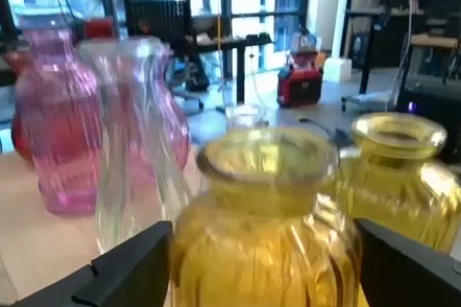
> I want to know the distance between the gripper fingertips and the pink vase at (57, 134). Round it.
I estimate 18 centimeters.
